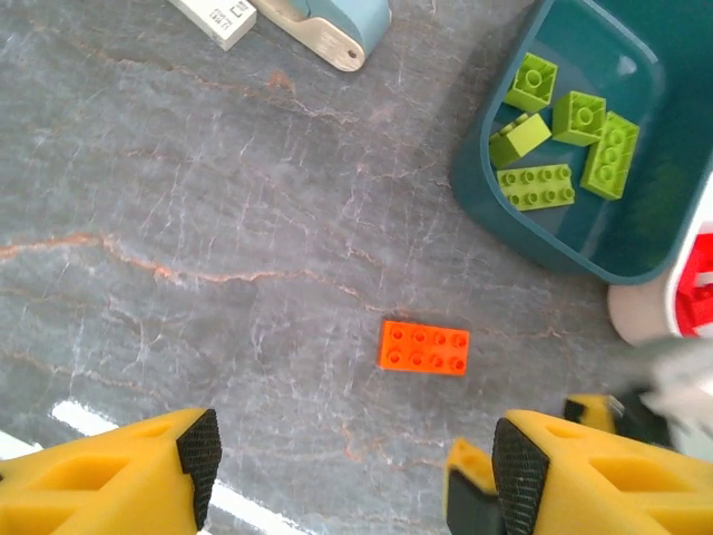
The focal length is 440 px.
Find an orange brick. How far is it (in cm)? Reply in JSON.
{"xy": [412, 346], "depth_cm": 29.9}
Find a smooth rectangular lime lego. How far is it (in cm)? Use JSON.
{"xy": [609, 156], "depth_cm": 35.1}
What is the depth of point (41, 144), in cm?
25.9
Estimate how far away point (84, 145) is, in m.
0.27
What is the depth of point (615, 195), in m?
0.34
